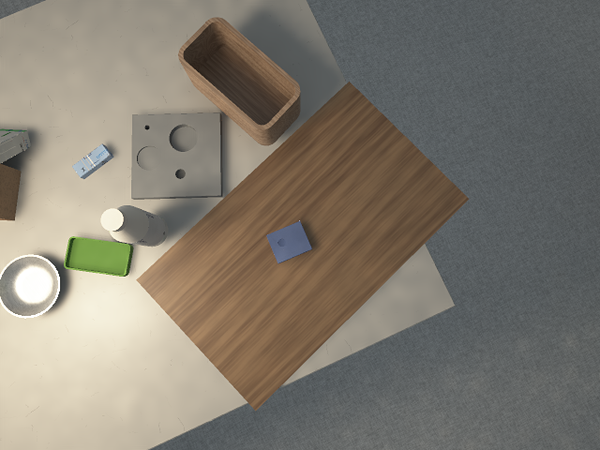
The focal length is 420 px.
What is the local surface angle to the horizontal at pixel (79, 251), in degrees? 0°
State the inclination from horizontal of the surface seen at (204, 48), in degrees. 90°
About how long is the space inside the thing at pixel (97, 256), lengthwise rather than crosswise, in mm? 99 mm
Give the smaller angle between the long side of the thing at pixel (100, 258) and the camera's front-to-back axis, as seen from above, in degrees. 82°
